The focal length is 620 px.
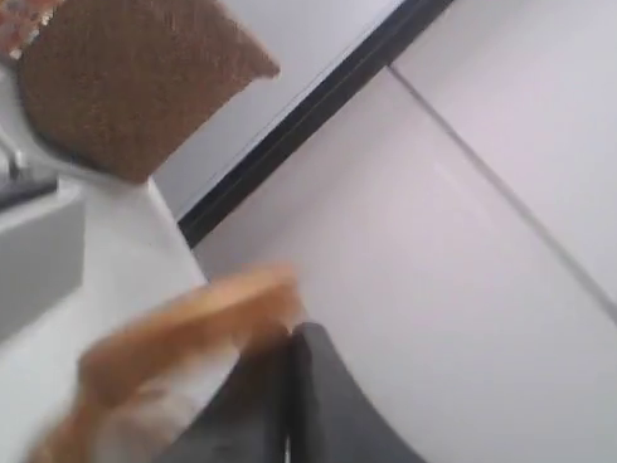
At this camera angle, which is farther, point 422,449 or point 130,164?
point 422,449

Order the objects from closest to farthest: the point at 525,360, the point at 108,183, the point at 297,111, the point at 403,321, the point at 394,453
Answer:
the point at 394,453 < the point at 108,183 < the point at 525,360 < the point at 403,321 < the point at 297,111

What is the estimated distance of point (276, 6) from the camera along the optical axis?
131.4 centimetres

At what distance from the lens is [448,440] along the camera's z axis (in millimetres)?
1062

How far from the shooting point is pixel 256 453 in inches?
2.96

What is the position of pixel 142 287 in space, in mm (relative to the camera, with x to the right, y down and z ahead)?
(-181, 61, 678)

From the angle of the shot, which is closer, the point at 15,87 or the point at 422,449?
the point at 15,87

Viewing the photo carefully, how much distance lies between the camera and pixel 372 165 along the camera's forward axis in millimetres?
1248

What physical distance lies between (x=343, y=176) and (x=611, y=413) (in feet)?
2.04

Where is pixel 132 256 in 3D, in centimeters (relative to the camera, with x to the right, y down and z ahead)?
(-20.2, 2.8, 70.9)

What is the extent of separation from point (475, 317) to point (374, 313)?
184 millimetres

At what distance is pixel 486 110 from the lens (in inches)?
45.86

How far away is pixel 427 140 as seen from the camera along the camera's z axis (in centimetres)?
120.7

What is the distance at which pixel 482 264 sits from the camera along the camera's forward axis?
43.62 inches

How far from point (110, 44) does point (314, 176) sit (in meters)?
0.69

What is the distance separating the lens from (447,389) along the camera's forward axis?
3.554 ft

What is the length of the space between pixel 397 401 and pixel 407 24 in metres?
0.71

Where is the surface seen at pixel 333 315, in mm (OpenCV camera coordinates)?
(47, 162, 1211)

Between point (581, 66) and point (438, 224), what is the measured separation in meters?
0.37

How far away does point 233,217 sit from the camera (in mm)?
1366

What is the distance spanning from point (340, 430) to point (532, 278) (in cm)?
105.5

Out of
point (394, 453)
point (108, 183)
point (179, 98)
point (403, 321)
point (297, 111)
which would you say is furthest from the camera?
point (297, 111)
